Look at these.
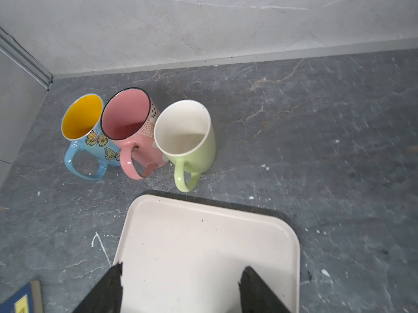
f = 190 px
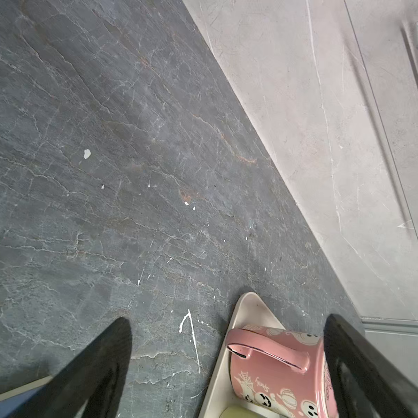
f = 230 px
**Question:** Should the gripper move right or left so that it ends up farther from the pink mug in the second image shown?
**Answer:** Left.

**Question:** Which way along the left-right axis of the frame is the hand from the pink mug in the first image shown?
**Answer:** Right.

